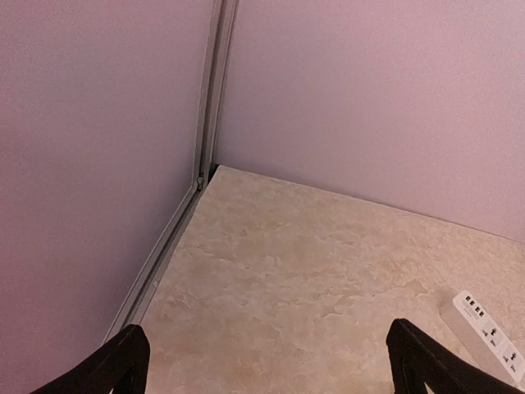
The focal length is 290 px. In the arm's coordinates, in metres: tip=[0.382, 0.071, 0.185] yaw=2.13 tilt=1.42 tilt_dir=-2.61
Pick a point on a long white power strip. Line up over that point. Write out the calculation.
Long white power strip: pixel (489, 342)
Going straight down, the gripper lands: below the picture
Error right in the picture: about 0.316 m
Error up in the picture: about 0.054 m
Picture right, in the arm's axes = (cos(yaw), sin(yaw)) = (cos(2.13), sin(2.13)) = (-0.531, 0.848)
Picture up, in the arm's axes = (-sin(yaw), cos(yaw)) = (-0.848, -0.531)
Move = error right * picture right + error up * picture up = 0.316 * (-0.531, 0.848) + 0.054 * (-0.848, -0.531) = (-0.214, 0.239) m
Target = tip + move = (0.382, 0.071) + (-0.214, 0.239) = (0.168, 0.310) m
Length of the move = sqrt((-0.214)^2 + 0.239^2) = 0.321 m
Lined up before moving (within 0.02 m)? 0.321 >= 0.02, so no
